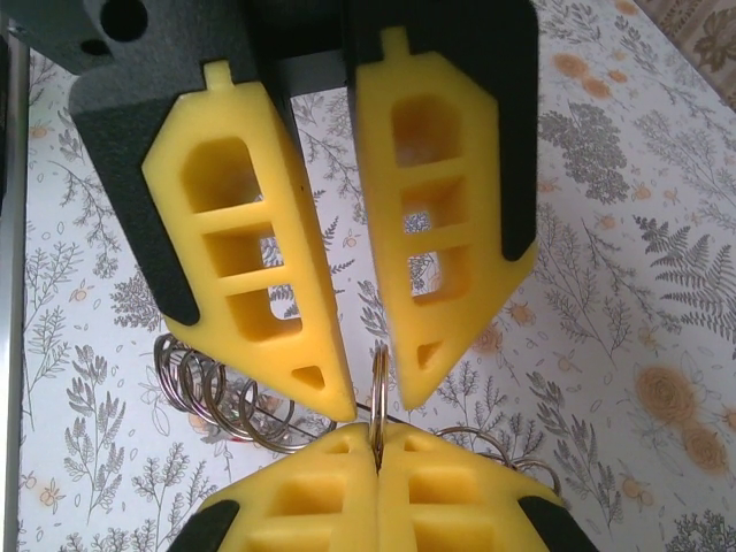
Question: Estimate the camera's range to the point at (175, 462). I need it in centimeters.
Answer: The distance between the lens and the point at (175, 462) is 27.9 cm.

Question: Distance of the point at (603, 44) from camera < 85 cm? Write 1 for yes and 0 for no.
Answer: 1

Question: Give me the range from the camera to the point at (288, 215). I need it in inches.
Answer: Seen from the camera, the point at (288, 215) lies at a depth of 2.8 in.

